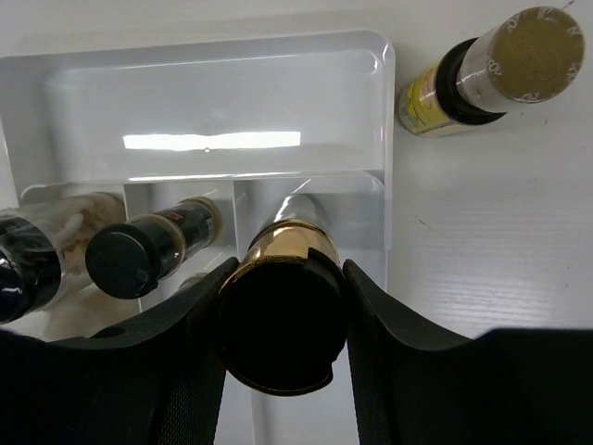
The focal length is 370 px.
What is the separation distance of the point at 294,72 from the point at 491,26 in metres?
0.136

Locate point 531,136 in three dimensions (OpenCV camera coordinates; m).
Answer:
(0.158, -0.058, 0.251)

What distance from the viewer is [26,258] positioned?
0.193 m

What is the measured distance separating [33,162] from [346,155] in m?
0.235

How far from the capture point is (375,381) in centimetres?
7.6

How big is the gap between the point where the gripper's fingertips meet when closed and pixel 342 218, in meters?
0.132

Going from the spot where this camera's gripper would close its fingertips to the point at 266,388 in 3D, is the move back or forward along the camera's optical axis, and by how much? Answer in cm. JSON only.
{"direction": "back", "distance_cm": 4.0}

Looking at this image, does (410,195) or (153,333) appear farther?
(410,195)

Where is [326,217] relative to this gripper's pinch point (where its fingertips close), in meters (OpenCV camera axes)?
(0.022, -0.021, 0.122)

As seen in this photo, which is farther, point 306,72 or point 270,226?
point 306,72

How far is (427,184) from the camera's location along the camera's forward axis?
10.47 inches

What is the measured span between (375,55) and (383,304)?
20.7 centimetres

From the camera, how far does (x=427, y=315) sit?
11.28 inches

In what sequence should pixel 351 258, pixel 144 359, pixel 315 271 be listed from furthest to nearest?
pixel 351 258, pixel 315 271, pixel 144 359

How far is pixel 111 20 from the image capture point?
0.266 meters

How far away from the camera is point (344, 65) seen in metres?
0.253

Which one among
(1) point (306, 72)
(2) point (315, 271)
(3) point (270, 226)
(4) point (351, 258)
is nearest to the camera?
(2) point (315, 271)

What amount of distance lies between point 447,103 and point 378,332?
0.117m

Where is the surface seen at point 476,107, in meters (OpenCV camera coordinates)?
(0.066, -0.043, 0.138)

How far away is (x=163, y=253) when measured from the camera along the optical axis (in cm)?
19.3

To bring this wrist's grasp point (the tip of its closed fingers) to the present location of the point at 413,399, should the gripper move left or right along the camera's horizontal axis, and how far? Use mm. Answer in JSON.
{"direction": "right", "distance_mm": 23}

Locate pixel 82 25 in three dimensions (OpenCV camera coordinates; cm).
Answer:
(-16.6, -14.5, 26.8)

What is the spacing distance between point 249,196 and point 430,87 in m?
0.157

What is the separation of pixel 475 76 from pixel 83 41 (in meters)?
0.283

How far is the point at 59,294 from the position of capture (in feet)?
0.714

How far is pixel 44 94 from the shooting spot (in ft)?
0.916

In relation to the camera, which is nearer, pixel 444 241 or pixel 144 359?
pixel 144 359
